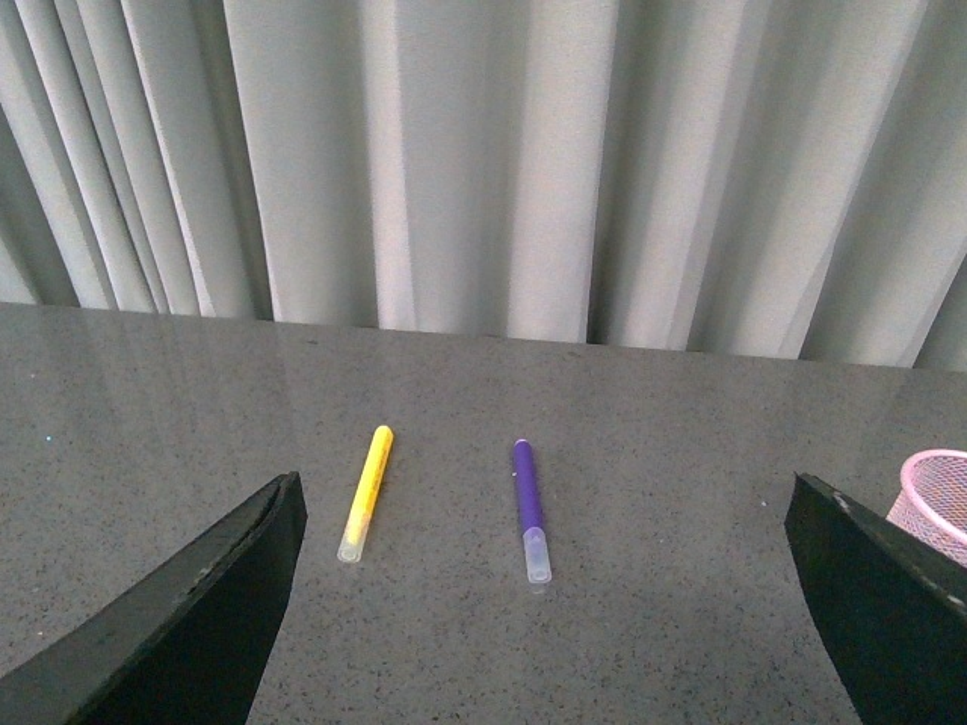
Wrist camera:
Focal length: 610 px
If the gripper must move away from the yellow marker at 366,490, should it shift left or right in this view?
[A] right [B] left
A
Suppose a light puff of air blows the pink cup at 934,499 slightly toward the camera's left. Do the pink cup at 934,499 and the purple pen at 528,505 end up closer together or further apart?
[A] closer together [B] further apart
A
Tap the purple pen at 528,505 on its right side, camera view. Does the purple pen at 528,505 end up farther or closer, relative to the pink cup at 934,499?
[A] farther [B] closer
A
